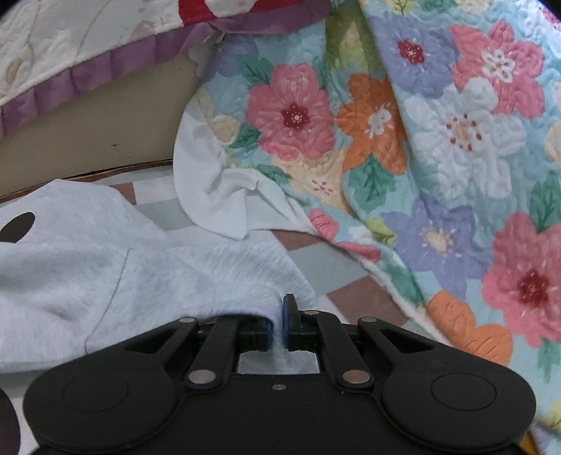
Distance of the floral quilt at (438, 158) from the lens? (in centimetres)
27.3 centimeters
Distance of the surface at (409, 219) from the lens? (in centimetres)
29.6 centimeters
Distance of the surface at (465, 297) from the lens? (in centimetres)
21.1 centimeters
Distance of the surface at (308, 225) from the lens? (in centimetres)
29.7 centimeters
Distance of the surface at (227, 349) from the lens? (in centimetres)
7.0 centimeters
